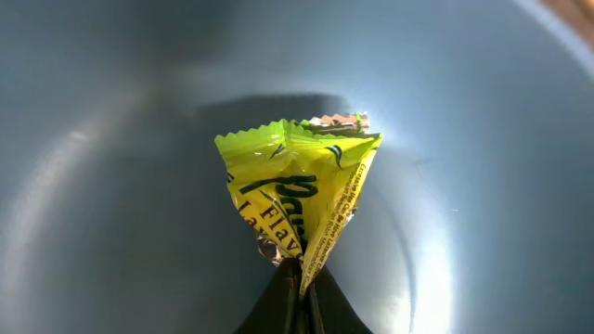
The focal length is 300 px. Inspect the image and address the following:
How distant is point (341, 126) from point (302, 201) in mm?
27

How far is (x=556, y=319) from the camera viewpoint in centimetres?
10.8

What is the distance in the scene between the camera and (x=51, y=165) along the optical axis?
0.108 metres

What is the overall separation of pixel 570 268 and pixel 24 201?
0.654 ft

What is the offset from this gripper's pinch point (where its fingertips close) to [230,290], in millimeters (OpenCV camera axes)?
(-23, 10, 10)

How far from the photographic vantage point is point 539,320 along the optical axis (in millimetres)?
108

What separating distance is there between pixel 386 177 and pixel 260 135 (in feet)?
0.160

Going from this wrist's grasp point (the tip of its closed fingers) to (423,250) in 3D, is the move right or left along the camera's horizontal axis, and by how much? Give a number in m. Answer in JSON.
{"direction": "right", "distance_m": 0.046}

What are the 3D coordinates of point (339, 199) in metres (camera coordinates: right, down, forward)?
(0.012, 0.009, 0.088)

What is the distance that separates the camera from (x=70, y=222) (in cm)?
10.5

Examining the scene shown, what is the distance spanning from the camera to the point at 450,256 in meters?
0.109

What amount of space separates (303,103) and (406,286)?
0.249ft

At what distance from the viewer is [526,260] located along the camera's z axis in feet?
0.359

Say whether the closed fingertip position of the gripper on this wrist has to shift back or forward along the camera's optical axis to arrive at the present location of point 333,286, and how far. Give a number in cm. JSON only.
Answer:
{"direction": "back", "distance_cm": 2.1}

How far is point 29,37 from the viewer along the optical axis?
0.112 meters

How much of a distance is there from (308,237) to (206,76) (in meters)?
0.070

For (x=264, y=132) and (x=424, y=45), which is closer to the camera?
(x=264, y=132)

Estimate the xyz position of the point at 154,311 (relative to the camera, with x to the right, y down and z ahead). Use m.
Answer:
(-0.050, 0.050, 0.103)

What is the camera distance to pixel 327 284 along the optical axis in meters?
0.075

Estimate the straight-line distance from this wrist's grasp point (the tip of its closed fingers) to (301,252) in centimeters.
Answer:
0.8

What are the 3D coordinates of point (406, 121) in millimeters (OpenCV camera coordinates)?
(40, -17, 113)

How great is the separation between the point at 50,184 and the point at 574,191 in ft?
0.634

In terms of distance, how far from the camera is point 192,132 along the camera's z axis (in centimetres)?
10.9
